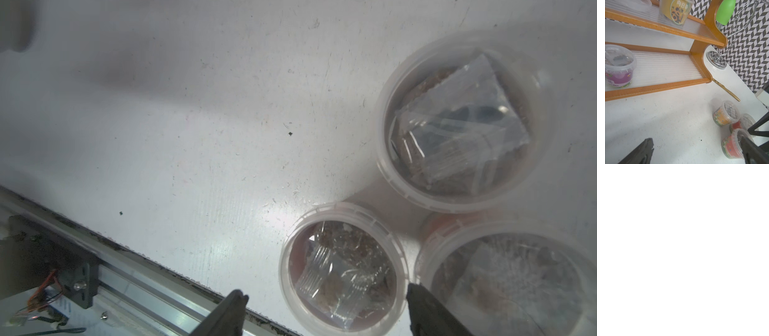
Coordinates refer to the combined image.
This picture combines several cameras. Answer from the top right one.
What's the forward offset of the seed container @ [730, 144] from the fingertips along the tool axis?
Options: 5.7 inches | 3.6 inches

3.6 inches

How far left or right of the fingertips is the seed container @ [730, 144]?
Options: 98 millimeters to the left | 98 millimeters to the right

98 millimeters to the right

